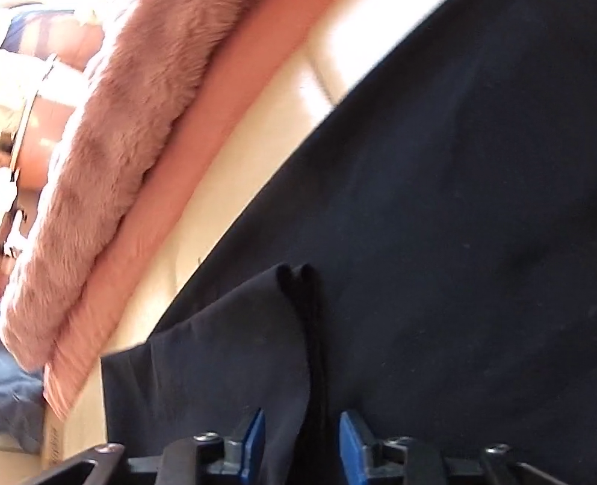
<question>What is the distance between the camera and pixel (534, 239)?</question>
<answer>about 11.3 cm</answer>
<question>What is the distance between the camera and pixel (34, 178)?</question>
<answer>about 187.2 cm</answer>
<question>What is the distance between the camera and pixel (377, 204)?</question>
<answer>about 16.3 cm</answer>
